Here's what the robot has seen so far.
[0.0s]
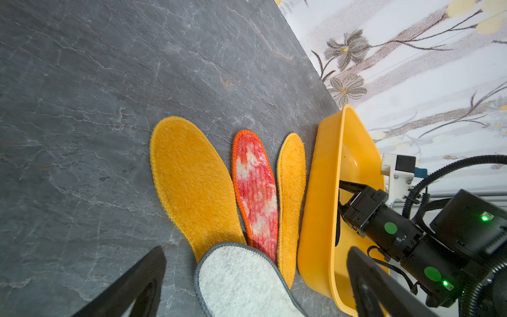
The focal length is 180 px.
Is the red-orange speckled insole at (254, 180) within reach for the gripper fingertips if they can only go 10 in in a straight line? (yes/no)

yes

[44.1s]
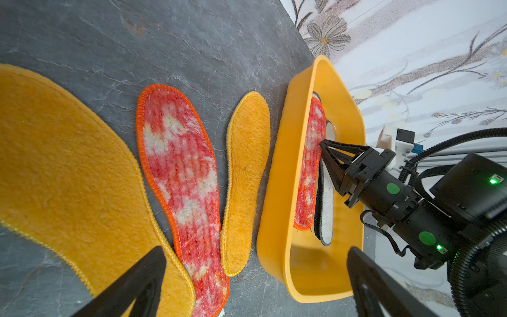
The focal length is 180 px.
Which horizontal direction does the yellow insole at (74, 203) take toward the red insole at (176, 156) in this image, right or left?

right

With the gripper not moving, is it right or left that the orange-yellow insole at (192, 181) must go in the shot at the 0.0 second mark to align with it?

right

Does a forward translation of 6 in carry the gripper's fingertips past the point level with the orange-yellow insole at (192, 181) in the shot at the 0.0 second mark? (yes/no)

yes

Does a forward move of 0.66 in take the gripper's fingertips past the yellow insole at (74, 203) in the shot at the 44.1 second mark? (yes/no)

no

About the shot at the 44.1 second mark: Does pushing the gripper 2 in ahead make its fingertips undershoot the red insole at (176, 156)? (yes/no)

yes

